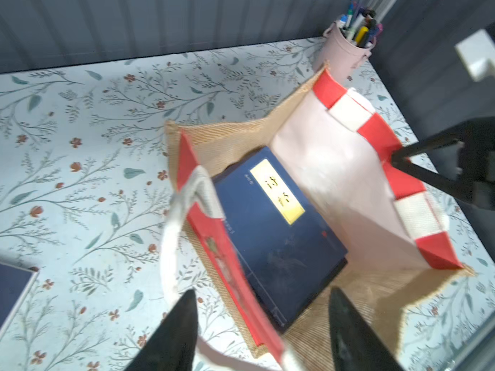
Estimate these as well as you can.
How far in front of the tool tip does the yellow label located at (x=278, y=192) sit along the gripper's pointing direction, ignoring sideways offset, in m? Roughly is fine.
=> 0.22 m
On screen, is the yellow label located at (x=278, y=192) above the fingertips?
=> yes
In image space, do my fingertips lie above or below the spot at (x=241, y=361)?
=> above
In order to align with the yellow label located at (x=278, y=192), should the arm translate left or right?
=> right
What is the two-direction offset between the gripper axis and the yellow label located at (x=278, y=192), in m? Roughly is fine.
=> right: 0.02 m, down: 0.10 m
